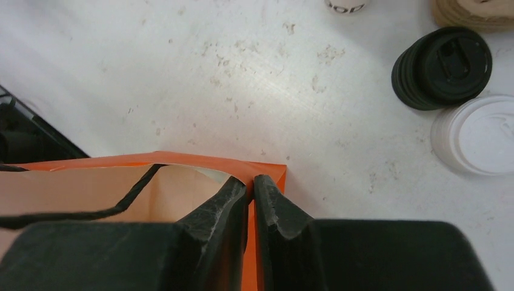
how far away is the white-lidded cup at (471, 134) from the camera in this shot 285 mm
In order to align with the white-lidded cup at (471, 134), should the arm translate left or right? right
